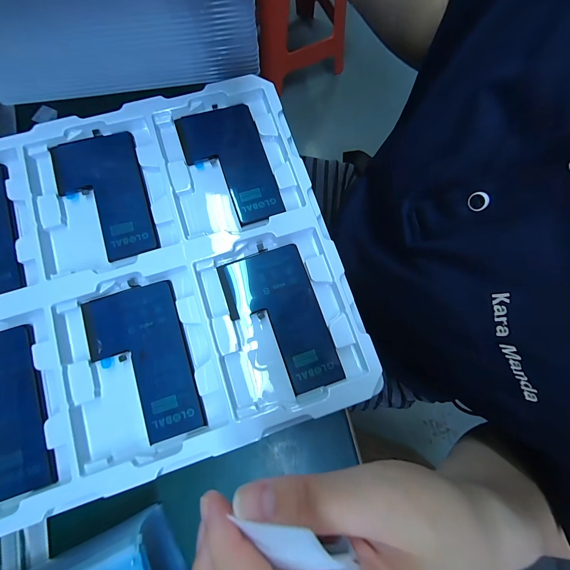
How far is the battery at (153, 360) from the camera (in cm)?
20.0
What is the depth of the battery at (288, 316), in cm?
21.1
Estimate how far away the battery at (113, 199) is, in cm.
22.6
